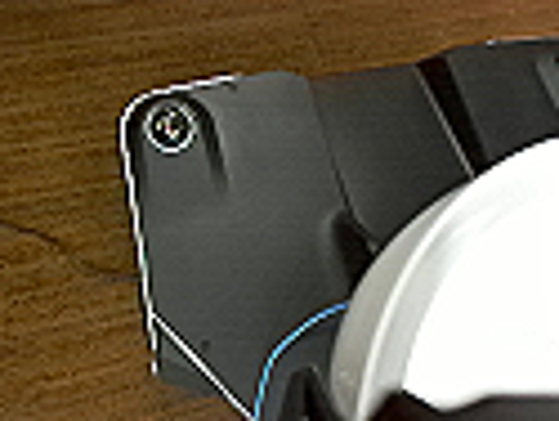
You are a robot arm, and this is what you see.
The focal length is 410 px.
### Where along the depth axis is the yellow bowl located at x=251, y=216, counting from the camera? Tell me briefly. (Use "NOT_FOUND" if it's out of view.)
NOT_FOUND

### Any white bowl in view? True or false?
true

### I need to know if the spot at pixel x=266, y=302 is closer than 40 inches to the camera. True or false?
true

### Could you check if the spot at pixel x=275, y=176 is closer to the camera than 23 inches? True or false?
true

